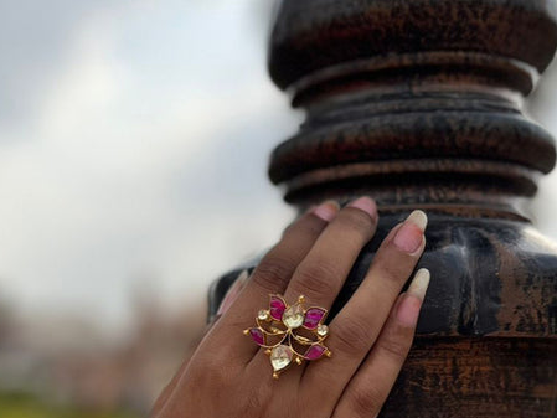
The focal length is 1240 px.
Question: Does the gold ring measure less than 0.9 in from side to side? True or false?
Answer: false

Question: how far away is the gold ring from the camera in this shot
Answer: It's about 20.5 in away.

